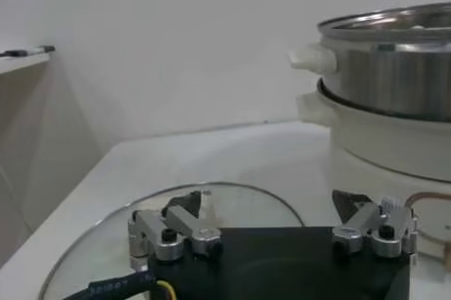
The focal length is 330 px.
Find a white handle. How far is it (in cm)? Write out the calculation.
Location: (312, 58)
Endpoints: (289, 59), (336, 59)
Span in the image = 336 − 289 = 47 px
True span ≈ 4.8 cm
Depth = focal length × true span ÷ span in the image = 330 × 4.8 ÷ 47 = 33.7 cm
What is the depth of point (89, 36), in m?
0.65
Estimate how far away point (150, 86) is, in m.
0.69
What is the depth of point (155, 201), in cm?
47.1
